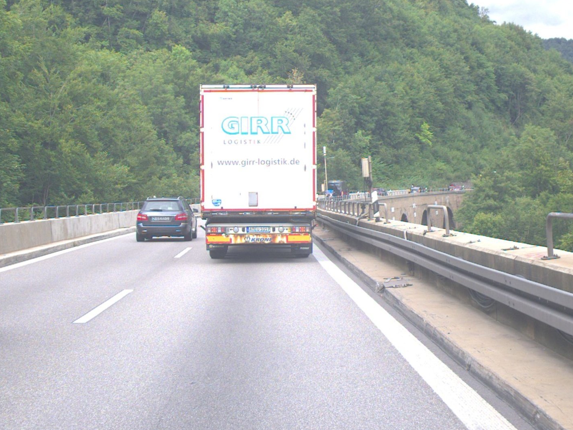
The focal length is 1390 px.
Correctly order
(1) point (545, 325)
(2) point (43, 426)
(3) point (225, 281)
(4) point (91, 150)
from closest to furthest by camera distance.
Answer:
(2) point (43, 426) → (1) point (545, 325) → (3) point (225, 281) → (4) point (91, 150)

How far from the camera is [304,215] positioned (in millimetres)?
29617

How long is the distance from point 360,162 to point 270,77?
2.66m

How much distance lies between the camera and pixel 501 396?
10498 millimetres

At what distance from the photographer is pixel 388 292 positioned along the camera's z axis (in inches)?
829

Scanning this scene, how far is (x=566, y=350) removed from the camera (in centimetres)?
1130

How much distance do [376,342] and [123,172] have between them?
6462 centimetres

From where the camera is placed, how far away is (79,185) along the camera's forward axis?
2931 inches

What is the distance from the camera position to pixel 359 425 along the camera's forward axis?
9.42 m

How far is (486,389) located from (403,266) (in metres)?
15.1

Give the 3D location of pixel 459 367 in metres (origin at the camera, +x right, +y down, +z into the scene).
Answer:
(1.55, 1.35, 12.41)

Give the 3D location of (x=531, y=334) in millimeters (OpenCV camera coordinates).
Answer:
(2272, 1095, 12871)

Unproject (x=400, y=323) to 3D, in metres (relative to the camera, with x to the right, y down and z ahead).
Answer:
(1.40, 1.32, 17.05)

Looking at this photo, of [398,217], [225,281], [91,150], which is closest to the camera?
[225,281]

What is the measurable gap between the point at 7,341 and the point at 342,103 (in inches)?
609

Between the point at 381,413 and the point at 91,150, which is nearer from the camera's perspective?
the point at 381,413

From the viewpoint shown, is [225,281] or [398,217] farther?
[398,217]

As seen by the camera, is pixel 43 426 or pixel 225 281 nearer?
pixel 43 426

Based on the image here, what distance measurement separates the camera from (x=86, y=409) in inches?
403

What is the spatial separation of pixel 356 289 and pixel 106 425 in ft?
45.2

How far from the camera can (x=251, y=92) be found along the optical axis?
1163 inches

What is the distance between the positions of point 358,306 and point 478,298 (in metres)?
3.83

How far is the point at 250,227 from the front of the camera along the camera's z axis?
3327cm
